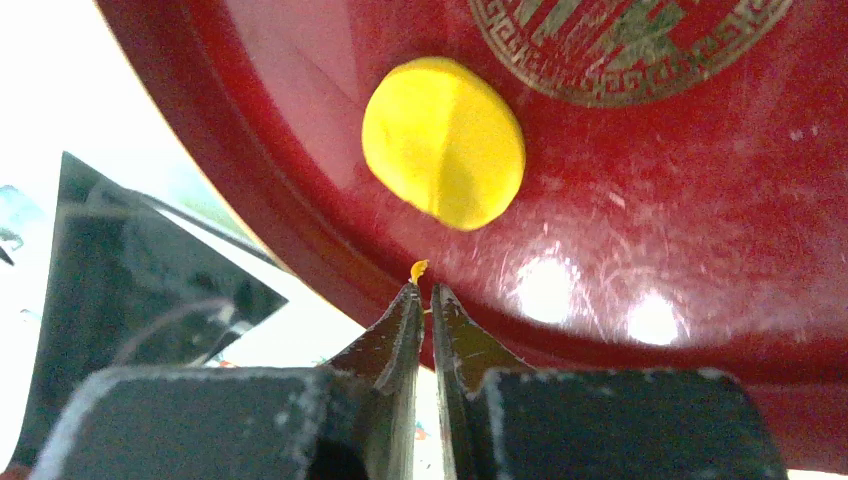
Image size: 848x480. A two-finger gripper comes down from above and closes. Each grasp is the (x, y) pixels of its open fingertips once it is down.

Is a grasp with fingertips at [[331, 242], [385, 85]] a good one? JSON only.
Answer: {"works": false, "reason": "slips"}

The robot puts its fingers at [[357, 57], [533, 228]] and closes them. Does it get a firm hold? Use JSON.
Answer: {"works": true}

